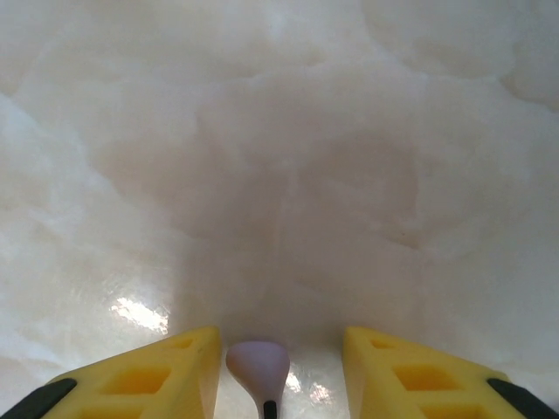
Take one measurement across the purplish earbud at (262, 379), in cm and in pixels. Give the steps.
True size ≈ 1.3 cm
Opposite edges: (235, 379), (286, 379)
Size in the image = 286 - 235 = 51 px
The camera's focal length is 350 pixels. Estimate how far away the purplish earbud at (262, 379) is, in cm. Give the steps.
Distance = focal length · true size / size in the image = 350 · 1.3 / 51 = 8.9 cm
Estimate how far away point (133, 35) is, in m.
0.082
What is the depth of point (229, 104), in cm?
8.4
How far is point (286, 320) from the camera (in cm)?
9.3
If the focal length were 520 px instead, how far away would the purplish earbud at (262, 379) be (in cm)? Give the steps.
Distance = focal length · true size / size in the image = 520 · 1.3 / 51 = 13.3 cm
